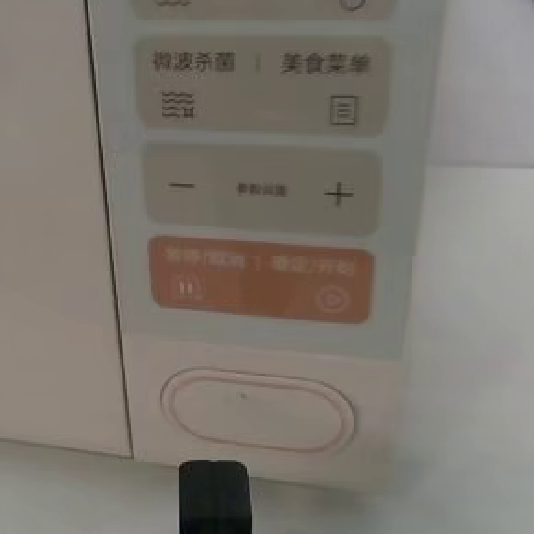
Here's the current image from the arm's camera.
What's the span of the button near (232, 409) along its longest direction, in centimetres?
I make the button near (232, 409) about 5.6 cm.
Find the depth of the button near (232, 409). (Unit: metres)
0.214 m, roughly.
